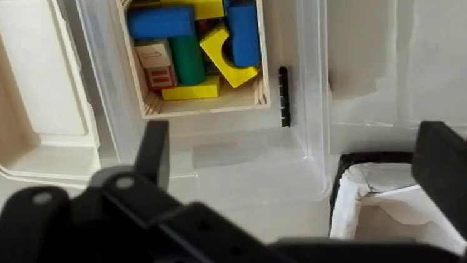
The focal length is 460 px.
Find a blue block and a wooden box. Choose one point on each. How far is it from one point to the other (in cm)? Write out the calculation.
Blue block: pixel (161, 22), depth ≈ 43.2 cm
Wooden box: pixel (206, 105), depth ≈ 47.7 cm
Offset across the image ≈ 9.1 cm
Depth offset = 47.7 - 43.2 = 4.5 cm
Straight-line distance = sqrt(offset across the image^2 + depth offset^2) = sqrt(9.1^2 + 4.5^2) = 10.2 cm
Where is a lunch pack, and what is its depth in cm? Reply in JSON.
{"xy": [35, 68], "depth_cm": 50.9}
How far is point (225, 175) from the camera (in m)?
0.519
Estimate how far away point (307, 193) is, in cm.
47.4
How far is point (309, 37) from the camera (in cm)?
41.0
